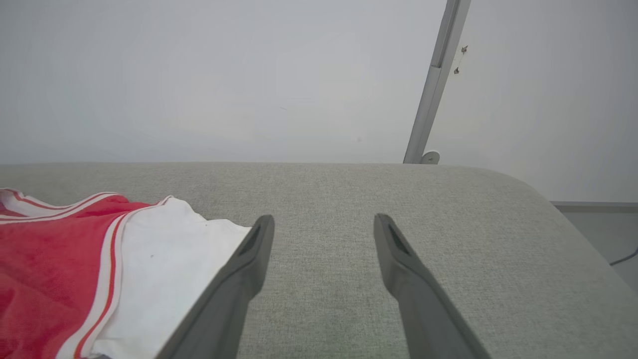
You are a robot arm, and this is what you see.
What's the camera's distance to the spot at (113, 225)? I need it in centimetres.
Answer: 20 cm.
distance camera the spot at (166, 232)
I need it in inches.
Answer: 8 in.
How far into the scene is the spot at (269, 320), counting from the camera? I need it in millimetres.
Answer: 179 mm.
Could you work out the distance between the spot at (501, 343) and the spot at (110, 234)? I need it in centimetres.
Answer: 31 cm.
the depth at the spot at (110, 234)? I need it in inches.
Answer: 8 in.
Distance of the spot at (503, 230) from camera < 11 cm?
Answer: No.
